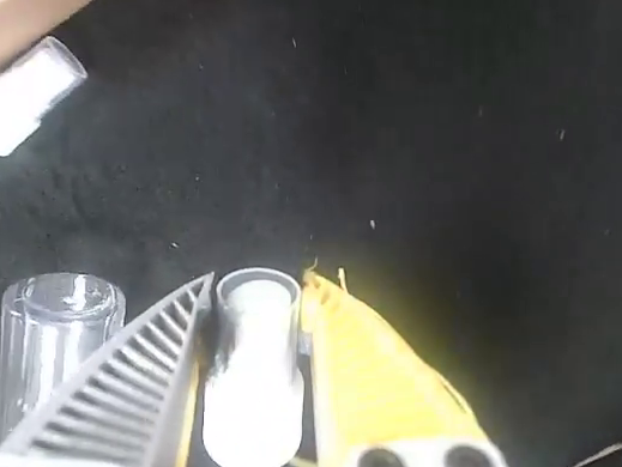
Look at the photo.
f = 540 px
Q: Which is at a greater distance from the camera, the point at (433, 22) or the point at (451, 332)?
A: The point at (451, 332) is further away.
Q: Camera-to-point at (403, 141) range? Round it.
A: It's about 0.23 metres away.
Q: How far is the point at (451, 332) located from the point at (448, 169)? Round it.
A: Just about 0.08 metres.
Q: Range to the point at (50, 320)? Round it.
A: It's about 0.22 metres away.
